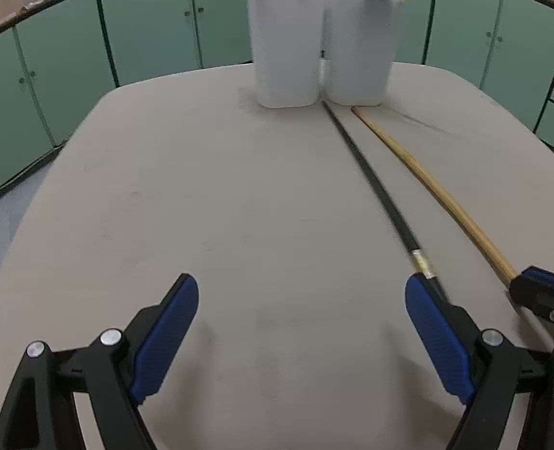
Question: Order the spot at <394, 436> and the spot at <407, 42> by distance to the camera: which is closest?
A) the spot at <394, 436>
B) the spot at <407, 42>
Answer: A) the spot at <394, 436>

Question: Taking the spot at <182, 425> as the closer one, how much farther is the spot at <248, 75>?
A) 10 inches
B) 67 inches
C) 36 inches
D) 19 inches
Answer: A) 10 inches

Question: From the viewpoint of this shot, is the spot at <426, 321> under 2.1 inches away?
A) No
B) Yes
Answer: A) No

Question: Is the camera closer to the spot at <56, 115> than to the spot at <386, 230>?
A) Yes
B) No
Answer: B) No

